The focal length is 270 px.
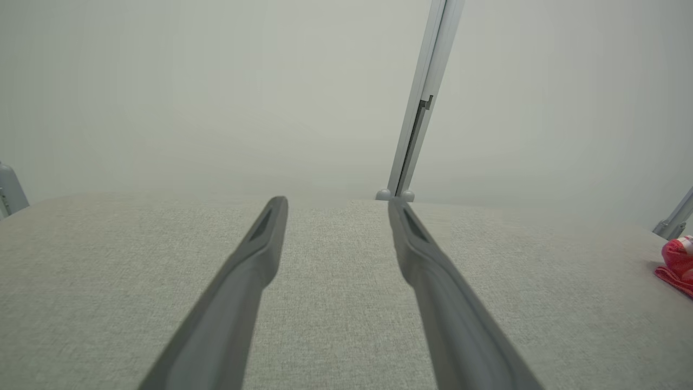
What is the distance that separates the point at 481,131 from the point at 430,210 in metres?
0.390

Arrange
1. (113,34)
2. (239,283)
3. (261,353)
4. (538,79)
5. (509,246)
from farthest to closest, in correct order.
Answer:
(538,79)
(113,34)
(509,246)
(261,353)
(239,283)

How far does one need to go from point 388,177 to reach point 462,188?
0.229m

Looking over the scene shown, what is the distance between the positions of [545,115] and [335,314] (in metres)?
0.763

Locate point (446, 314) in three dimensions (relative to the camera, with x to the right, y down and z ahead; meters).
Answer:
(0.024, 0.030, 0.062)

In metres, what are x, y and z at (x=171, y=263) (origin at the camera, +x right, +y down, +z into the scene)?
(-0.172, 0.077, 0.258)

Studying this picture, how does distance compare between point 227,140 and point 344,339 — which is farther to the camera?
point 227,140

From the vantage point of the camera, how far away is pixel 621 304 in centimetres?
27.5

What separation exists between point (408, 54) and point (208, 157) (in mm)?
536

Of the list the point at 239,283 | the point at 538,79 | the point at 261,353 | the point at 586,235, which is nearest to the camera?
the point at 239,283

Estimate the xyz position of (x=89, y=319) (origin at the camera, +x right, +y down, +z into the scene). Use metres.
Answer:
(-0.202, 0.106, 0.197)

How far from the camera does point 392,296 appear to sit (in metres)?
0.252

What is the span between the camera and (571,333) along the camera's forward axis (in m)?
0.235

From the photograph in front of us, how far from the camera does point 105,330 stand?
192mm

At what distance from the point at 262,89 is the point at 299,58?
0.356ft

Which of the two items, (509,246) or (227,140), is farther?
(227,140)

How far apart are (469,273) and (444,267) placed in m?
0.257

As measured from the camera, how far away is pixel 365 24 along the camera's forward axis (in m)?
0.554

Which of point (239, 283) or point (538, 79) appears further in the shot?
point (538, 79)

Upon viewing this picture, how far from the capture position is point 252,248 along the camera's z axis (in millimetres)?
78

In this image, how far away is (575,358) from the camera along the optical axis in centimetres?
21.4

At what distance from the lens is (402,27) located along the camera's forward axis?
0.563m

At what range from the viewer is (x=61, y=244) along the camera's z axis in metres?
0.265
